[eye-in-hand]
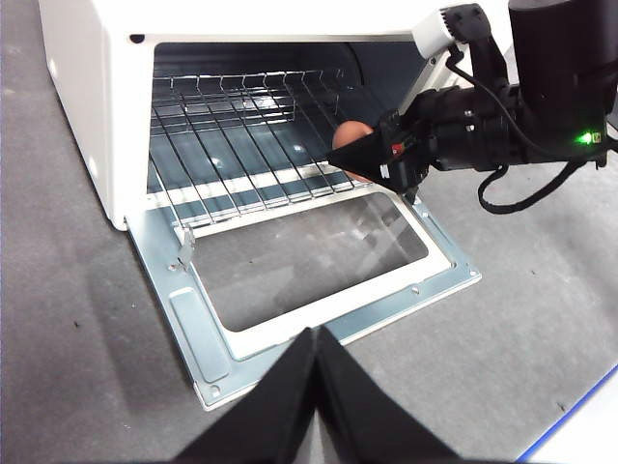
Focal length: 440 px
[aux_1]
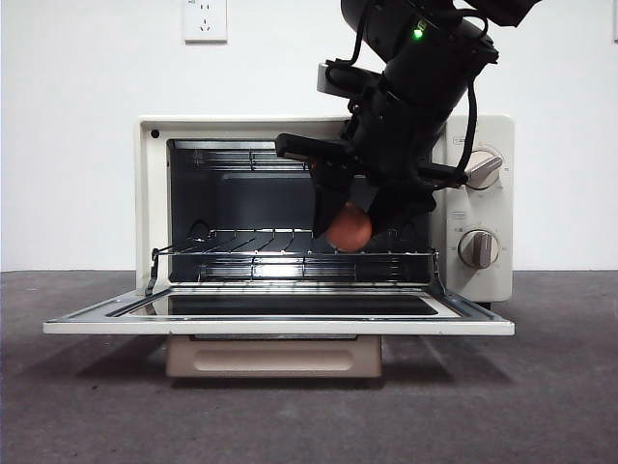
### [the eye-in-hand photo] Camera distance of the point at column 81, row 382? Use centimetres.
Roughly 30.1 centimetres from the viewpoint.

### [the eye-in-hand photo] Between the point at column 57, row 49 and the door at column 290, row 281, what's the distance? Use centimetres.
Estimated: 27.1 centimetres.

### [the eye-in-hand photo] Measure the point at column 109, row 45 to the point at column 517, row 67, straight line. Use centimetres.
About 24.9 centimetres.

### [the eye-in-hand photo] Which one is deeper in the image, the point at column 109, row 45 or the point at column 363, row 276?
My answer is the point at column 363, row 276.

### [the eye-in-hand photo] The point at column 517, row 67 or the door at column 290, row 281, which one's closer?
It looks like the point at column 517, row 67 is nearer.

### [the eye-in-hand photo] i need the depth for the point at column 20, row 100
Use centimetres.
That's 42.3 centimetres.

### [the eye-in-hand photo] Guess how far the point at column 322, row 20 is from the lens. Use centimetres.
It's 28.9 centimetres away.

